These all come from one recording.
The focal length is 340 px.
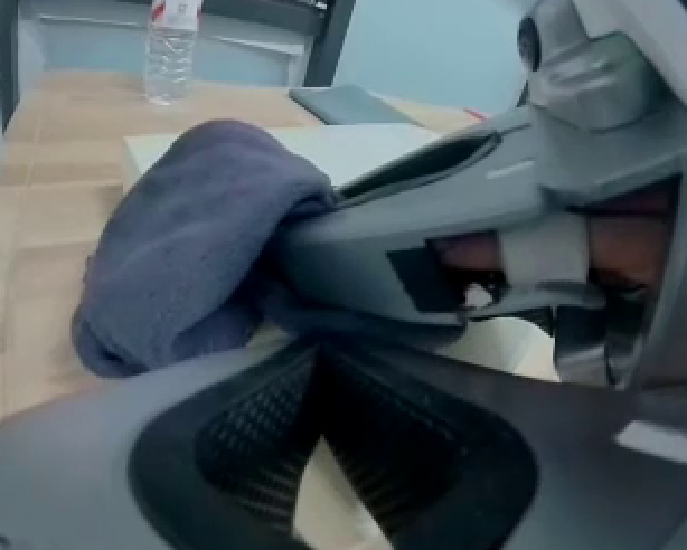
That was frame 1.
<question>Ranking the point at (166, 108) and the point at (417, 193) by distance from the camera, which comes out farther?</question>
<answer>the point at (166, 108)</answer>
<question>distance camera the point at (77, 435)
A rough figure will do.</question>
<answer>46 mm</answer>
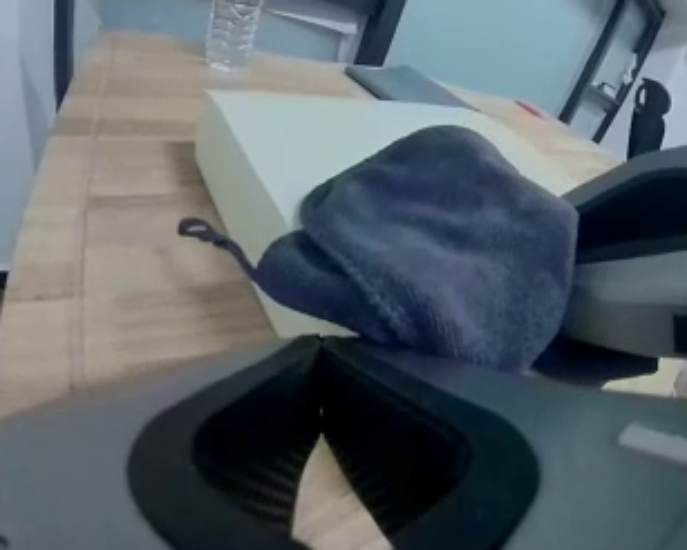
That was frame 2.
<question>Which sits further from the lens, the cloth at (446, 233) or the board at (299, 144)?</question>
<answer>the board</answer>
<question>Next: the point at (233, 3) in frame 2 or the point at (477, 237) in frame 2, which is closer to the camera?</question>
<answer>the point at (477, 237) in frame 2</answer>
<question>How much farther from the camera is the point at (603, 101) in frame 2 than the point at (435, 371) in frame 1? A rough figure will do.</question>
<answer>2026 mm</answer>
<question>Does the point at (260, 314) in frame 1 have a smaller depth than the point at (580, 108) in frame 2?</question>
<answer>yes</answer>
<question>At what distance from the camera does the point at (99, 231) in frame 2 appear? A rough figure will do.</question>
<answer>164 mm</answer>
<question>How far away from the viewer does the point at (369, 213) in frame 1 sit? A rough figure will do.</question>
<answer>107 mm</answer>
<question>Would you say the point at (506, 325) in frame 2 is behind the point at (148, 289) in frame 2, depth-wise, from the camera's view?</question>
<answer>no</answer>
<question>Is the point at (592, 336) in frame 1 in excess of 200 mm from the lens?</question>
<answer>no</answer>
